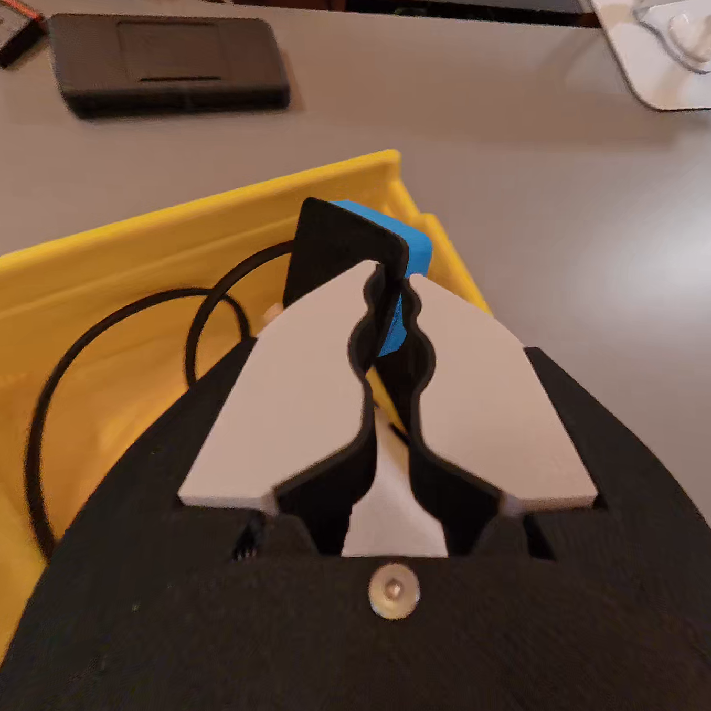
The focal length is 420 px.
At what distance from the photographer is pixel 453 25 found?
1.082 feet

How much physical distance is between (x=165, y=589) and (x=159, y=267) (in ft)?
0.49

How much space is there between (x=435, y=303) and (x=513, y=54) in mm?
371

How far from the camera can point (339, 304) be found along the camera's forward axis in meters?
0.11

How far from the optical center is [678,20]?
0.38 metres

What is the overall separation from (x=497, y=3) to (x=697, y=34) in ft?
0.80

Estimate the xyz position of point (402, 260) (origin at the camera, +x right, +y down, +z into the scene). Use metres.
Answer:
(0.017, -0.033, 0.137)

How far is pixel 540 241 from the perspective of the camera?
0.31 m

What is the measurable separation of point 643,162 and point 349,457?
42.9 cm

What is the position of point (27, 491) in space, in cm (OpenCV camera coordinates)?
(-13.2, 5.3, 19.9)

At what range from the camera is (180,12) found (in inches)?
11.10

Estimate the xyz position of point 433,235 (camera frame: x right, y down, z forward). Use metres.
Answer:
(0.035, -0.053, 0.176)

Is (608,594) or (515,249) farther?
(515,249)

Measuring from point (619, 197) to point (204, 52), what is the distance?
339 millimetres

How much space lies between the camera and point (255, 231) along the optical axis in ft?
0.60

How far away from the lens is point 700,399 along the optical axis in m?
0.31

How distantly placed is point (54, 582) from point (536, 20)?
0.52m

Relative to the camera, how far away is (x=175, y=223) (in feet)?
0.52

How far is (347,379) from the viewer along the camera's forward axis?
0.284ft
